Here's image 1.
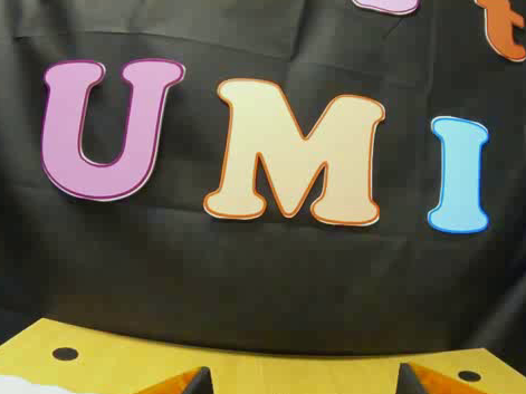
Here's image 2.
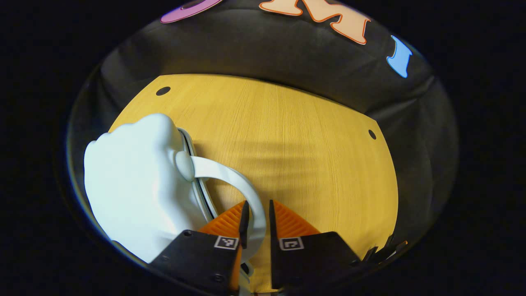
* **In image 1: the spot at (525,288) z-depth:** 23.9 inches
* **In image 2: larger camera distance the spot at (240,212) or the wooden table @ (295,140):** the wooden table @ (295,140)
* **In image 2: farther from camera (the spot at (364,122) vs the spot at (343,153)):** the spot at (364,122)
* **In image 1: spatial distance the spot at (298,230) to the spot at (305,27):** 17.3 inches
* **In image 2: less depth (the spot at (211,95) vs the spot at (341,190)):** the spot at (341,190)
